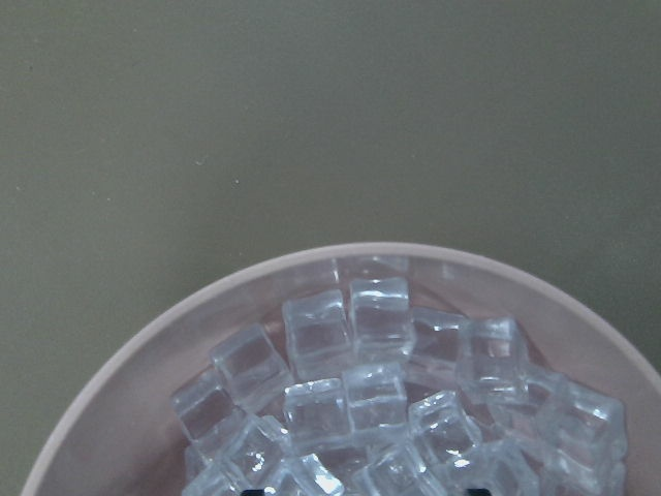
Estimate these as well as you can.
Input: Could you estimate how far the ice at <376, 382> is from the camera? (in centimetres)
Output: 17.0 cm
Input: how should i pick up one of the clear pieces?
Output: grip one gently by two opposite sides, since it may be slippery.
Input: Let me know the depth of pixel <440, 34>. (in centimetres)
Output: 23.6 cm
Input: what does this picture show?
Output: a pale pinkish bowl holding a pile of clear ice-like cubes sits on a plain grey-green surface, seen from above.
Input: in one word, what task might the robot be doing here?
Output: scooping
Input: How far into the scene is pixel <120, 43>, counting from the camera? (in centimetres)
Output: 22.6 cm
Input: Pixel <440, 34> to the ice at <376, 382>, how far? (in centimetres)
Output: 17.1 cm
